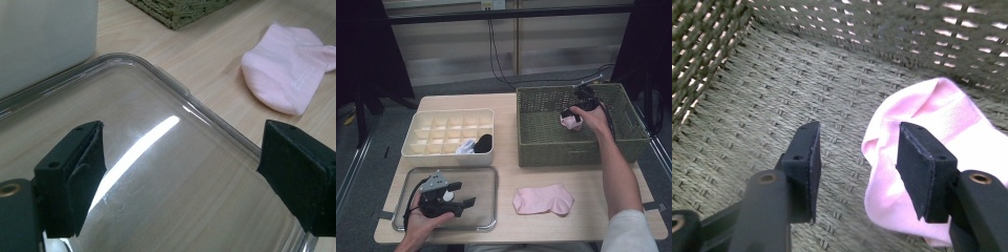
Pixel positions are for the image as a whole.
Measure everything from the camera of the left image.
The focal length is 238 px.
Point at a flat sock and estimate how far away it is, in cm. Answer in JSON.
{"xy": [289, 71], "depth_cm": 25.5}
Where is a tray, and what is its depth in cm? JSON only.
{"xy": [157, 92], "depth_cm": 20.2}
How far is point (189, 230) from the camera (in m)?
0.14
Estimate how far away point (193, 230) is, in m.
0.14
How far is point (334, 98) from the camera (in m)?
0.25
